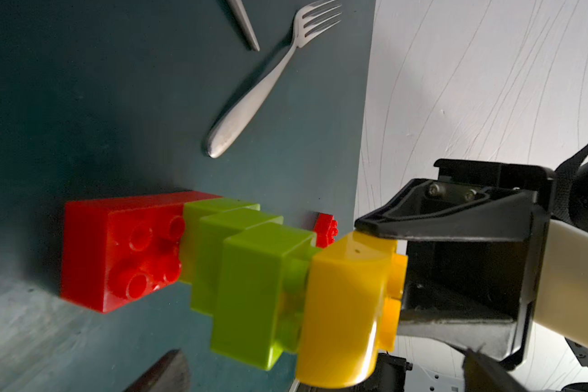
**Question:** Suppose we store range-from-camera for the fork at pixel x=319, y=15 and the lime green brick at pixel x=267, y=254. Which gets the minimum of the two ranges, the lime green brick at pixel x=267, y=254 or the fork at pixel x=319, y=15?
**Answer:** The lime green brick

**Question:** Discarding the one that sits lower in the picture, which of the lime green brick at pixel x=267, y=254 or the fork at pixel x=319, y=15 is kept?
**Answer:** The fork

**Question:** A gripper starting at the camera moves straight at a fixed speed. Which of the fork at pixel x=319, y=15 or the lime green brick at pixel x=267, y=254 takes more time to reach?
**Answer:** The fork

